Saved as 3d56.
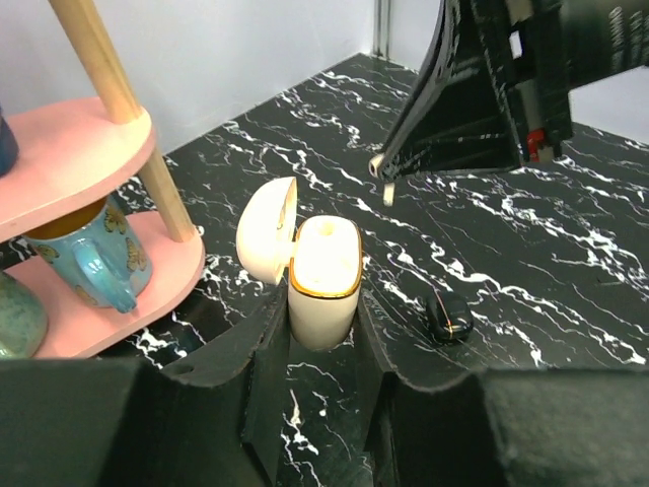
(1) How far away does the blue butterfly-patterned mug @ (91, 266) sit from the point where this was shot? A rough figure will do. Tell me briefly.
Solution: The blue butterfly-patterned mug @ (91, 266) sits about 35 cm away.
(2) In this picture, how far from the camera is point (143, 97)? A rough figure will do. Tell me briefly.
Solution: Roughly 61 cm from the viewpoint.
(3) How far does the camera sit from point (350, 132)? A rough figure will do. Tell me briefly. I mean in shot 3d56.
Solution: Looks like 68 cm.
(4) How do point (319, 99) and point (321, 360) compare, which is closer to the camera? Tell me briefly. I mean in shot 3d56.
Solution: Point (321, 360).
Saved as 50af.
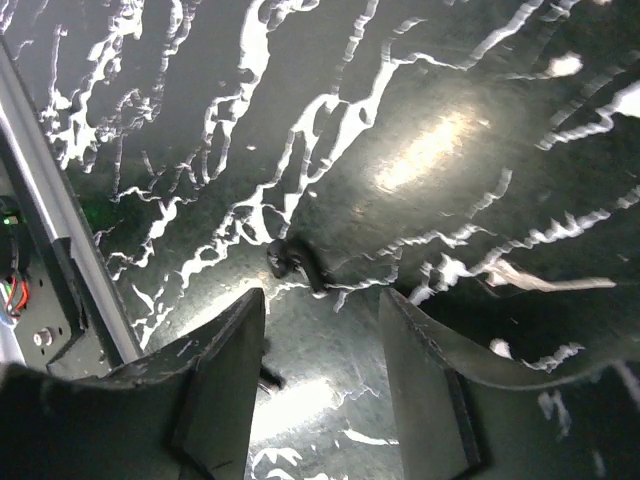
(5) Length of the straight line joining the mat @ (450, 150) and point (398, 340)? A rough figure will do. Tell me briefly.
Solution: Best guess: 7 cm.
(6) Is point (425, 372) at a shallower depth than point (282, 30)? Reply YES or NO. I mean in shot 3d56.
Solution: YES
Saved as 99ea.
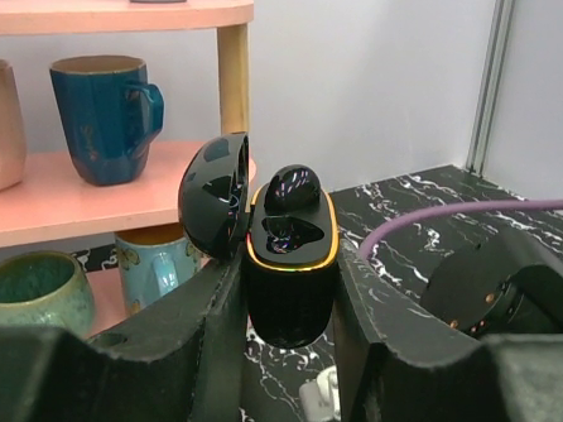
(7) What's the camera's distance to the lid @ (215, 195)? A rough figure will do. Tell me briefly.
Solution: 11 cm from the camera.
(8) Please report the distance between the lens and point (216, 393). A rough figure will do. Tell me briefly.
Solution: Approximately 8 cm.
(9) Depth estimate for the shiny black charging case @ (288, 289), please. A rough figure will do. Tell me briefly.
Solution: That's 11 cm.
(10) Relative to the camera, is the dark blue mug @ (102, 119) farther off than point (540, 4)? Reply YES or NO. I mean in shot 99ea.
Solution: NO
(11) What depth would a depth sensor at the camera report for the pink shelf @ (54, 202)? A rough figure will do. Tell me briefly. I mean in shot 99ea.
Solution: Roughly 44 cm from the viewpoint.
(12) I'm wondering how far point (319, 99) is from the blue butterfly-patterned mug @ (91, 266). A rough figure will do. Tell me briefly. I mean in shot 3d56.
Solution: About 55 cm, straight-line.
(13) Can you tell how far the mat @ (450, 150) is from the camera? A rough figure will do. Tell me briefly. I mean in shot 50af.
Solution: About 13 cm from the camera.
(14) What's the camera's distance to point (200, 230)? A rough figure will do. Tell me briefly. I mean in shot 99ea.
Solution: Looks like 11 cm.
